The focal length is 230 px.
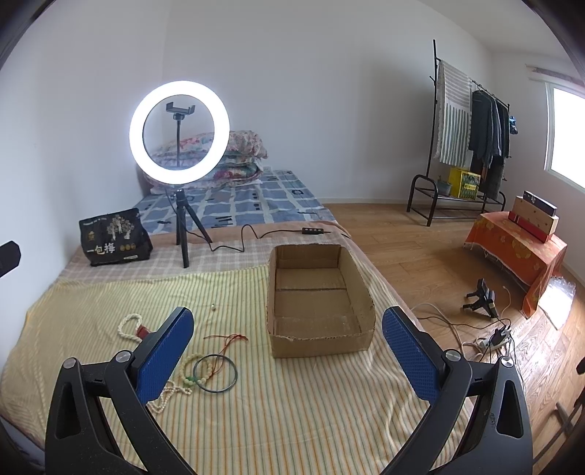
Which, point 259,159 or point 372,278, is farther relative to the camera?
point 259,159

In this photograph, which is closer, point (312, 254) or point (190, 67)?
point (312, 254)

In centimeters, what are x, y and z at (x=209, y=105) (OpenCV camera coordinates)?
(-17.3, -30.3, 40.7)

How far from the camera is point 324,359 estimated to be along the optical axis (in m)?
0.324

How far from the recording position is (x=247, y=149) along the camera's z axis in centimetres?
113.8

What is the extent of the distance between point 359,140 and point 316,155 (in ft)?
1.325

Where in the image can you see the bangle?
(216,367)

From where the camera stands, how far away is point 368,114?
5.238 feet

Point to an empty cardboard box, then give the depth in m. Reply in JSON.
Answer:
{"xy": [318, 303], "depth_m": 0.431}

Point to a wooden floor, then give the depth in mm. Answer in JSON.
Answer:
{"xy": [457, 262], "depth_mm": 1128}

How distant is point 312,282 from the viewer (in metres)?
0.489

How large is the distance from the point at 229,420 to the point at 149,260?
49.3 centimetres

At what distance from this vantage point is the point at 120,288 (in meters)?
0.440

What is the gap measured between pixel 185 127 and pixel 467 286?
7.003 ft

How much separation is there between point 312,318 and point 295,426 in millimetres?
204

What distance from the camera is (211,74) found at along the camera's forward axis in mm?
1269

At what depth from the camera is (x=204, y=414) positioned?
23.1 centimetres

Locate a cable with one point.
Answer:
(256, 235)

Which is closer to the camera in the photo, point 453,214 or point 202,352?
point 202,352

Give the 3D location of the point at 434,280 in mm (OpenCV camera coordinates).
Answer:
(770, 197, 995)

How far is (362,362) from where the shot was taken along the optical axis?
1.039 ft
